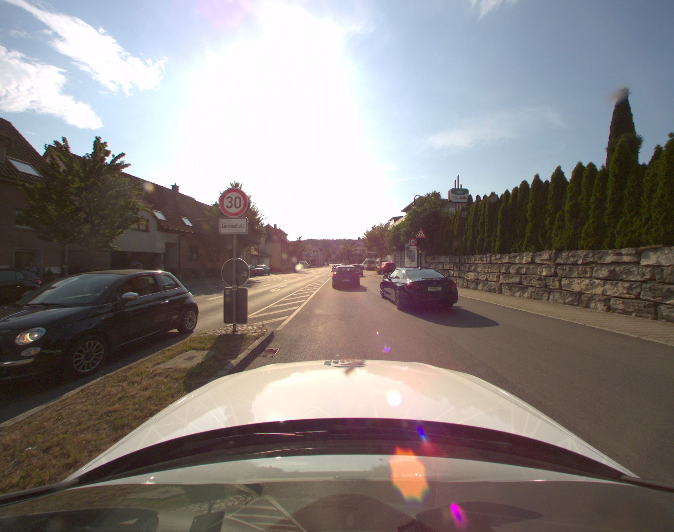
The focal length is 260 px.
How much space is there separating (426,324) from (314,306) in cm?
443

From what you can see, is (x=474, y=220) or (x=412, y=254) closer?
(x=474, y=220)

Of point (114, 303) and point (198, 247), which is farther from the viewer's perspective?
point (198, 247)

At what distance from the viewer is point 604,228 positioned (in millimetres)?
8006

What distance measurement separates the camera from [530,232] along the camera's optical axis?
35.3ft

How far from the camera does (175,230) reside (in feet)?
80.2

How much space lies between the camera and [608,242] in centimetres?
780

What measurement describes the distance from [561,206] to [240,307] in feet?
42.4

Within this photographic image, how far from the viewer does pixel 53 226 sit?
13.5m

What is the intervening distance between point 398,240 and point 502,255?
1469cm

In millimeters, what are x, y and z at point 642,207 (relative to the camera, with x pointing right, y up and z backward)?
(8623, 1630, -7041)

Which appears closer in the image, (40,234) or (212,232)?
(40,234)

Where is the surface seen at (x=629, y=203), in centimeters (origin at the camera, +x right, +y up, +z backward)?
(863, 181, -737)

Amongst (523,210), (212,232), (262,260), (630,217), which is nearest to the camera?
(630,217)

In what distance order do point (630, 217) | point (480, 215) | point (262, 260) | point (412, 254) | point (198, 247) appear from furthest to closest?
point (262, 260)
point (198, 247)
point (412, 254)
point (480, 215)
point (630, 217)

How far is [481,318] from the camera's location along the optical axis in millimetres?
6780

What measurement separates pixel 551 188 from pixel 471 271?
561 cm

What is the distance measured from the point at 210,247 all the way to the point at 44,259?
44.0 feet

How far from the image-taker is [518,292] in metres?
10.6

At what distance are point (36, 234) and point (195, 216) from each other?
666 inches

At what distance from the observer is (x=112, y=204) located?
48.0ft

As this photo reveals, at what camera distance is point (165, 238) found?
2424 cm

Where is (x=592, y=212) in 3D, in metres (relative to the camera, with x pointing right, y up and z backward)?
(8.51, 1.77, -8.35)
